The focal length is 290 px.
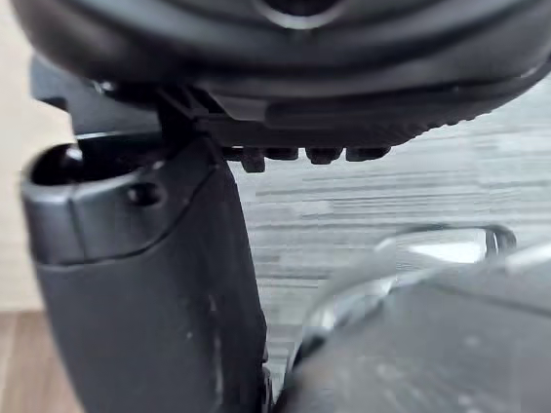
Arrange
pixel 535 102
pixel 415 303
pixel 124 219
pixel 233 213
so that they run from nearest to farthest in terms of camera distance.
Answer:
pixel 124 219 → pixel 233 213 → pixel 415 303 → pixel 535 102

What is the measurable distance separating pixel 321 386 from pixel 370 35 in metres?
0.070

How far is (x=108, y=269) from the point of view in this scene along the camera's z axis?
0.156 ft

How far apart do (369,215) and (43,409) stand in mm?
747

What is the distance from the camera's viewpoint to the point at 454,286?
0.122 meters

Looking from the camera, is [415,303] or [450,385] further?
[415,303]

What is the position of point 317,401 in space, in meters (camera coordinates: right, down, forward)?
(0.009, 0.044, 0.063)

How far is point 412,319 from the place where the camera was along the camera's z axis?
8.6cm

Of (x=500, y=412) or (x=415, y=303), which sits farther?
(x=415, y=303)

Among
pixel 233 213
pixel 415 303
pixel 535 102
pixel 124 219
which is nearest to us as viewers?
pixel 124 219

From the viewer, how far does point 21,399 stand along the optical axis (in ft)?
1.878

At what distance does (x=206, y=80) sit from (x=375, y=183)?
57.6 cm

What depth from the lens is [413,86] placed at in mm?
51

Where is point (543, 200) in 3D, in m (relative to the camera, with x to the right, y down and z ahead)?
(0.458, -0.011, 0.497)

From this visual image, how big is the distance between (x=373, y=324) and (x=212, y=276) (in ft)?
0.183

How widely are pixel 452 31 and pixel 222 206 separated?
4.9cm

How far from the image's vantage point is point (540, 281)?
5.65 inches

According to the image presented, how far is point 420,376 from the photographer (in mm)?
62

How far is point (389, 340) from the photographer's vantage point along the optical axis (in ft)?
0.252

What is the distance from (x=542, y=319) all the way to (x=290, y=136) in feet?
0.344

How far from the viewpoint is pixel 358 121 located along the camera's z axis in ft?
0.208

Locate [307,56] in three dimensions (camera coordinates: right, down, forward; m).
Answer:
(0.005, -0.023, 0.046)

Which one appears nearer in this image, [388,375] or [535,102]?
[388,375]
